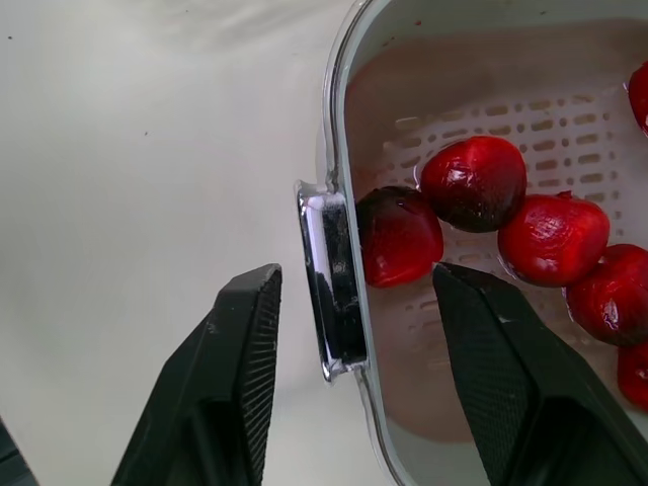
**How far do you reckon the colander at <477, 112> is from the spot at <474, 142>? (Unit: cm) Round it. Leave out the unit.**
4

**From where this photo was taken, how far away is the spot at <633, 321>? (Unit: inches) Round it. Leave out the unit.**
5

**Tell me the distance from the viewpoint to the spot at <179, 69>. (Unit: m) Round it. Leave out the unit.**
0.16

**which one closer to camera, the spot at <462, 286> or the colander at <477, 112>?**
spot at <462, 286>

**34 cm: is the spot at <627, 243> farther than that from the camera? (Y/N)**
N

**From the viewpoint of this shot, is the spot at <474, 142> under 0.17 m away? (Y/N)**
Y

